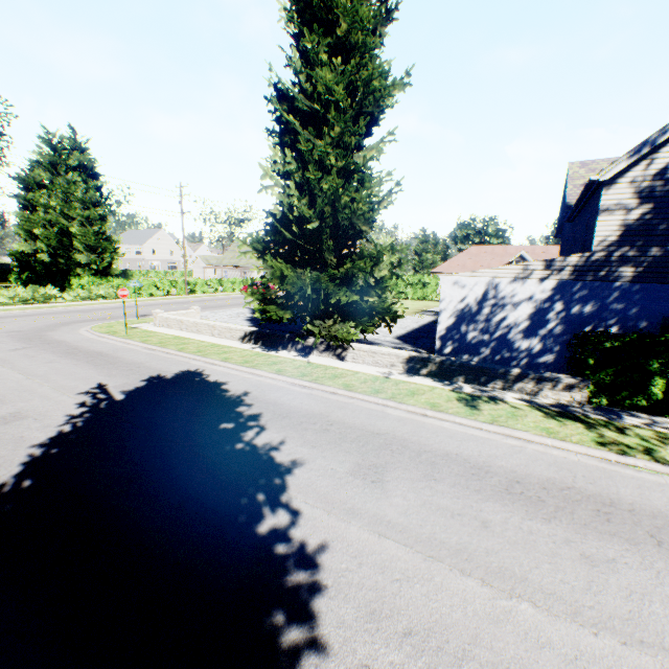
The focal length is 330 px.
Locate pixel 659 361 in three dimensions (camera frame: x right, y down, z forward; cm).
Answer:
(834, 68, 859)

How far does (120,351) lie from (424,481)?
44.1 ft

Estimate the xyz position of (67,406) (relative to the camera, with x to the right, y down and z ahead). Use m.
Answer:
(-6.90, 1.85, 8.64)

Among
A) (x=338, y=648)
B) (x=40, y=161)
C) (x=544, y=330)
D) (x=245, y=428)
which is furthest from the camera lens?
(x=40, y=161)

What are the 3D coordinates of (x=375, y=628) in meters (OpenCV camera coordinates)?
(0.43, 3.10, 3.52)

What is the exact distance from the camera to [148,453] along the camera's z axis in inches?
261

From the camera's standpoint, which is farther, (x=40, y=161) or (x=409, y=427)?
(x=40, y=161)

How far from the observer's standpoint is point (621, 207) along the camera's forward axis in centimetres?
1106

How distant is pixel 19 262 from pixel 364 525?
205 ft

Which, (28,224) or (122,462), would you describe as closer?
(122,462)

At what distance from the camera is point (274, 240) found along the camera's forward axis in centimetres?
1445

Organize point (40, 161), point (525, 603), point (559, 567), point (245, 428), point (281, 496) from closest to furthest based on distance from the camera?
1. point (525, 603)
2. point (559, 567)
3. point (281, 496)
4. point (245, 428)
5. point (40, 161)

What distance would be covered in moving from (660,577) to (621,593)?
715 millimetres

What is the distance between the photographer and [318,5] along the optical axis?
10930 millimetres

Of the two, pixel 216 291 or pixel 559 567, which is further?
pixel 216 291

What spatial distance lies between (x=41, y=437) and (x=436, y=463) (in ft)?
27.0

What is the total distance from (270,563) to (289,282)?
28.9 feet

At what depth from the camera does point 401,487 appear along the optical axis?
5.81 metres

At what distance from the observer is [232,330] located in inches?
635

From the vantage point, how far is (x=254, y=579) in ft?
13.2

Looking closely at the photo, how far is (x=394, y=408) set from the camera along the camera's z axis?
30.0ft

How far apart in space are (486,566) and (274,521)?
2.93 m

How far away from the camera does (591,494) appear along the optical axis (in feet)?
19.0
